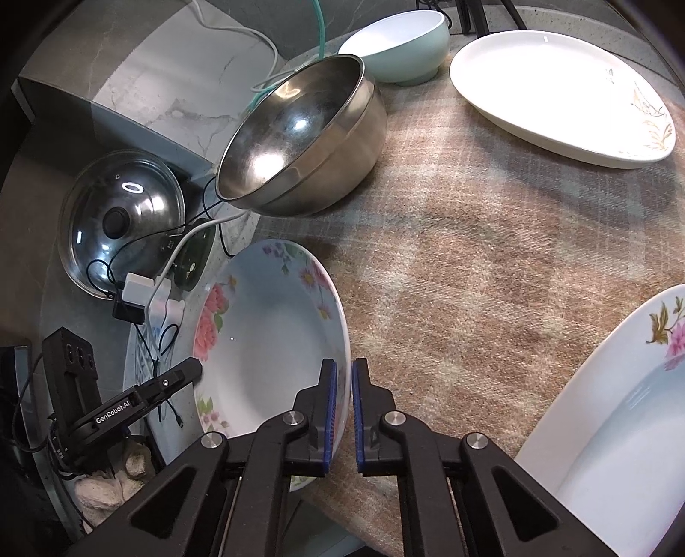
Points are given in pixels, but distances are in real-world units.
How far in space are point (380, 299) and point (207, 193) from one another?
453 mm

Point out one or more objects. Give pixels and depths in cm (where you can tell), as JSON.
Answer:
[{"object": "glass pot lid", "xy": [120, 214]}, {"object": "deep floral plate", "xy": [266, 343], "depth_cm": 20.0}, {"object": "mint bowl", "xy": [398, 43]}, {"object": "white oval plate", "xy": [557, 86]}, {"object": "steel bowl", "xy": [300, 142], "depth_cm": 19.6}, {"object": "plaid mat", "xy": [471, 257], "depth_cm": 13.0}]

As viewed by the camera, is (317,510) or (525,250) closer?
(525,250)

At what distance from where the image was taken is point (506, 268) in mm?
118

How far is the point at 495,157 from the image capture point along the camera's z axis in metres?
0.127

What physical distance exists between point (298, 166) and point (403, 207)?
7.2 cm

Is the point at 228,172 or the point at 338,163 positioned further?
the point at 228,172

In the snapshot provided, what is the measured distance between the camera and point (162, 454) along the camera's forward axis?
1.214ft

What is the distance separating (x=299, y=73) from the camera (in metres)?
0.166

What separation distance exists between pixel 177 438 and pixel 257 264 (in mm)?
366

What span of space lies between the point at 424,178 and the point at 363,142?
0.047 meters

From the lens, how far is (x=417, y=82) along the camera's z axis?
0.583 ft

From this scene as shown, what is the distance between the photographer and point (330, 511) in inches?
5.48

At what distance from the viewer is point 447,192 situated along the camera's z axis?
0.143 metres

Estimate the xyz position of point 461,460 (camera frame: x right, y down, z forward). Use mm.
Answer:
(34, 47, 60)

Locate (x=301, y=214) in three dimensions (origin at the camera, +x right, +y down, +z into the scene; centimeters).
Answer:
(-3.0, -5.9, 18.0)

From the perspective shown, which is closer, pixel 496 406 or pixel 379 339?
pixel 496 406

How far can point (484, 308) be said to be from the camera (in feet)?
0.397
